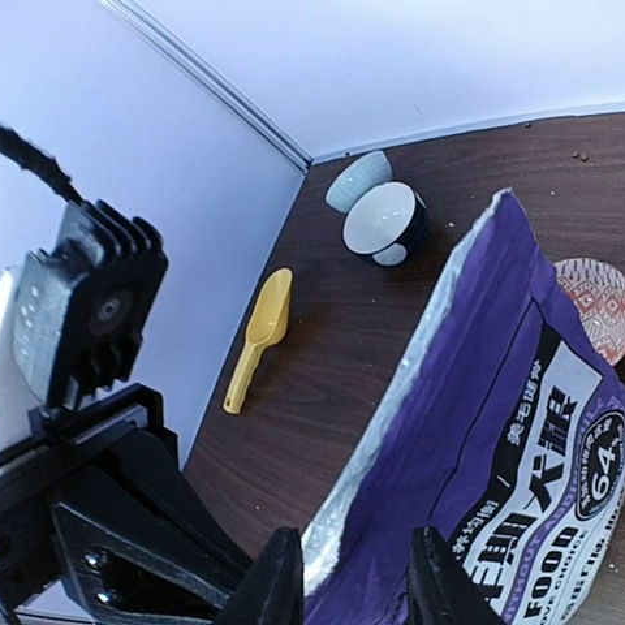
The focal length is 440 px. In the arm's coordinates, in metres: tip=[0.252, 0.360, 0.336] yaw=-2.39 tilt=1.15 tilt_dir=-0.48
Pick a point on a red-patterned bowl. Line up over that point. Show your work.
Red-patterned bowl: pixel (606, 300)
Going straight down, the gripper lands at: (583, 547)
Offset right in the picture ≈ 0.078 m
Offset up in the picture ≈ 0.205 m
Picture right, in the arm's axes = (cos(yaw), sin(yaw)) = (cos(-2.39), sin(-2.39)) = (-0.731, -0.683)
Picture up, in the arm's axes = (-sin(yaw), cos(yaw)) = (0.683, -0.731)
Move = offset right × picture right + offset up × picture up = 0.078 × (-0.731, -0.683) + 0.205 × (0.683, -0.731) = (0.083, -0.203) m
Target = tip + move = (0.252, 0.360) + (0.083, -0.203) = (0.335, 0.157) m
Distance to move = √(0.083² + (-0.203)²) = 0.219 m
Lined up before the move (within 0.02 m)? 0.219 ≥ 0.02, so no
